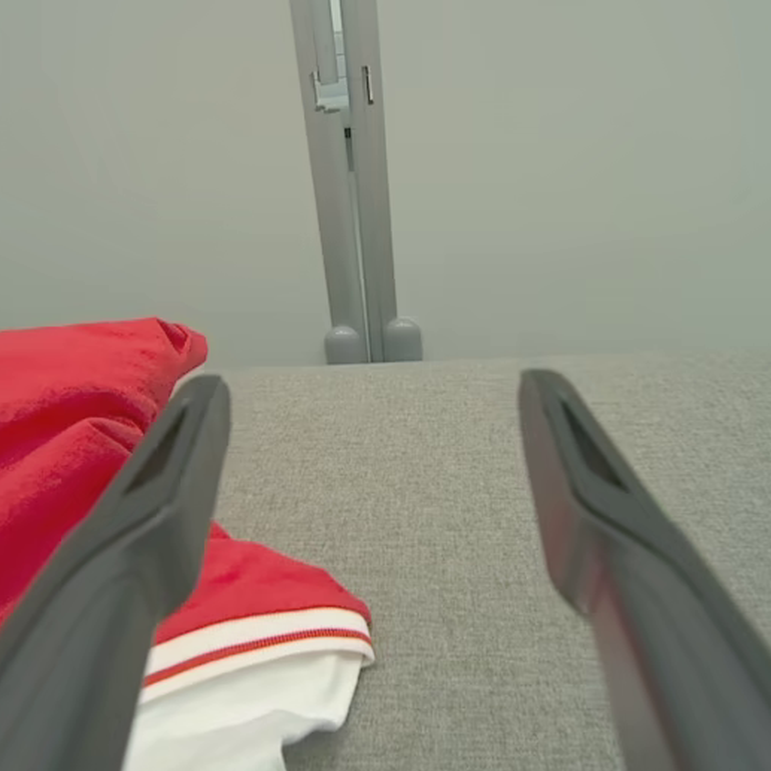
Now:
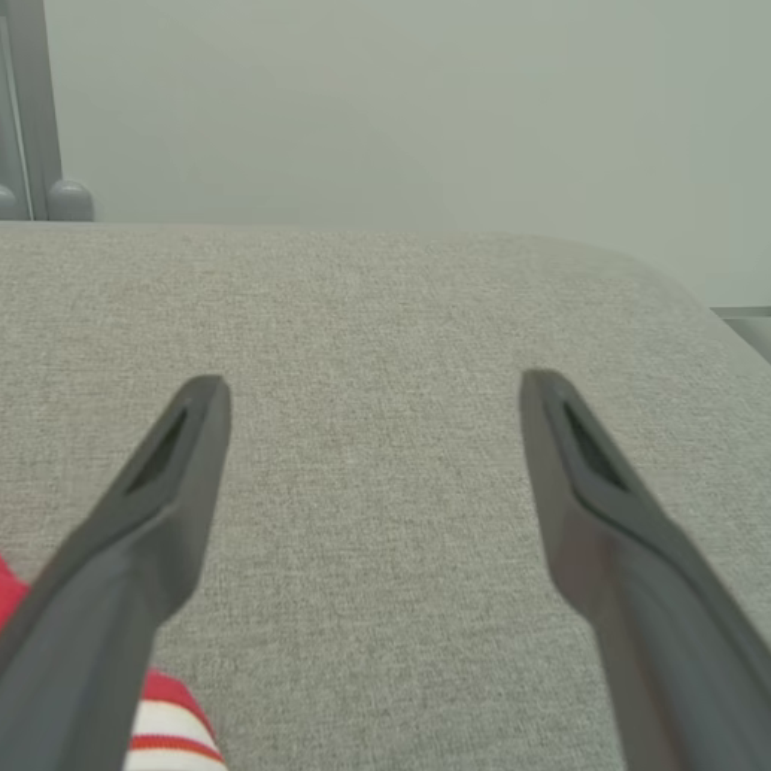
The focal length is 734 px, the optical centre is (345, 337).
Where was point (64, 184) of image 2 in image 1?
[398, 321]
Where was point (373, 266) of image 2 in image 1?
[756, 389]
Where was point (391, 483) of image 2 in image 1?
out of view
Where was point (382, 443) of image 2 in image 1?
out of view
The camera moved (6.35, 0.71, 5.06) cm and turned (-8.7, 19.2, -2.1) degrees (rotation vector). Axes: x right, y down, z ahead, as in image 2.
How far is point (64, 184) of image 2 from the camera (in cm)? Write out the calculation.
Same point in image 1: (398, 321)
Lens distortion: small
With the camera's turn undone = (398, 321) rotated by (8.7, -19.2, 2.1) degrees = (149, 202)
Disparity in x = 149 - 64 = 85 px
Pixels from centre = 149 - 345 = -196 px
Depth = (focal length * move right - pixels from centre * move ahead) / disparity = (734 * 6.35 - (-196) * 5.06) / 85 = (4660.9 - (-991.76)) / 85 = 5652.66 / 85 = 66.5 cm
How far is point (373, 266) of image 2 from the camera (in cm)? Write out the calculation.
Same point in image 1: (756, 389)
Lens distortion: small
With the camera's turn undone = (756, 389) rotated by (8.7, -19.2, 2.1) degrees = (475, 286)
Disparity in x = 475 - 373 = 102 px
Pixels from centre = 475 - 345 = 130 px
Depth = (focal length * move right - pixels from centre * move ahead) / disparity = (734 * 6.35 - 130 * 5.06) / 102 = (4660.9 - 657.8) / 102 = 4003.1 / 102 = 39.2 cm
